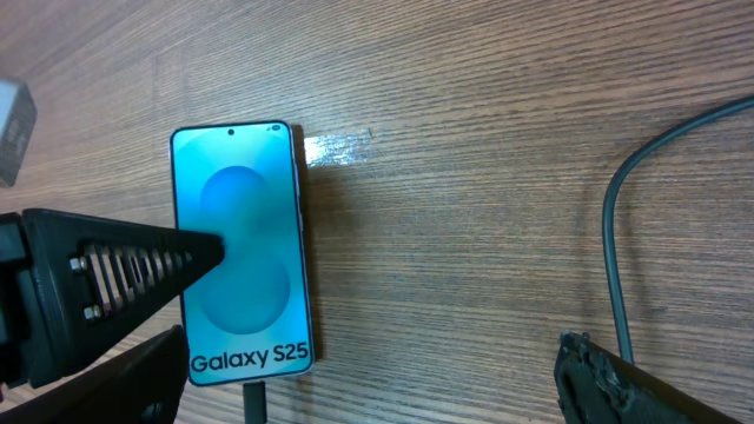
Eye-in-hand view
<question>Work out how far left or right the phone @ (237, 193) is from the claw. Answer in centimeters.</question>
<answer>7.5 cm to the left, roughly.</answer>
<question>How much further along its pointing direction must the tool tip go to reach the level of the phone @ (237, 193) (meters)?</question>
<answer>Approx. 0.122 m.</answer>
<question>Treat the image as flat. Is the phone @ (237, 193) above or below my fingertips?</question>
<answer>The phone @ (237, 193) appears above the fingertips in the image.</answer>
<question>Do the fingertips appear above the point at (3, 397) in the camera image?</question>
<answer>Yes.</answer>
